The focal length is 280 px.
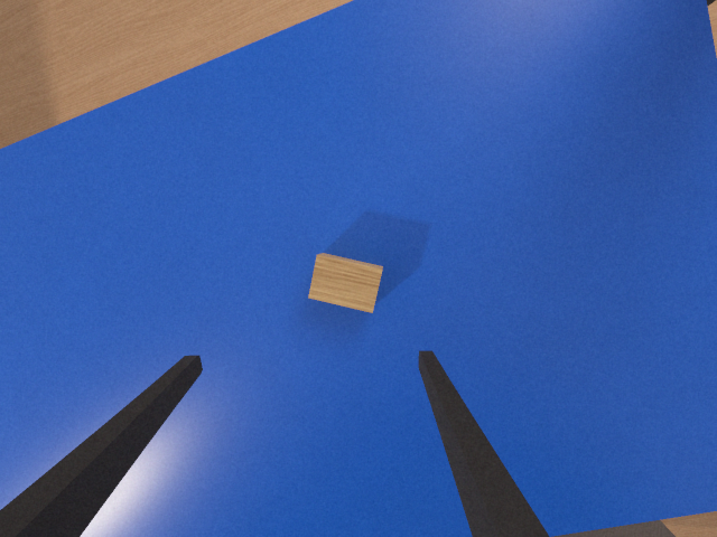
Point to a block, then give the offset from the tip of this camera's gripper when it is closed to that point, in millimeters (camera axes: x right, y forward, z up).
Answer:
(345, 282), offset (10, 106, 28)

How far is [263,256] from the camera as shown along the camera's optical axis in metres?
0.25

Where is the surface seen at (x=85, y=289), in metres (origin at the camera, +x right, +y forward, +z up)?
(-0.268, 0.273, -0.020)

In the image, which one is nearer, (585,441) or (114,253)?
(585,441)

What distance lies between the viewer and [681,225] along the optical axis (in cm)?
21.7

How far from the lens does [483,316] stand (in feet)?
0.79

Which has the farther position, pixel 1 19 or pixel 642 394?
pixel 1 19

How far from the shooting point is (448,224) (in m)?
0.23

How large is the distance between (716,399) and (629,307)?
108 mm

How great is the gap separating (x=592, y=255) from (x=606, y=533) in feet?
1.65

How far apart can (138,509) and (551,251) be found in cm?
48.7

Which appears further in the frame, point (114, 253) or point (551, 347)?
point (114, 253)

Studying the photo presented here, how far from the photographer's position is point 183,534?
297mm

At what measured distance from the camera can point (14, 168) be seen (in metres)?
0.27

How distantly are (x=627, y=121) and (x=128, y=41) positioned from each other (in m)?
1.58

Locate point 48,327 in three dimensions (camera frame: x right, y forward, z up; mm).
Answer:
(-315, 282, -60)

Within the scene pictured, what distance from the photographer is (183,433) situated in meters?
0.28

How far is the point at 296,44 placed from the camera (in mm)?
228
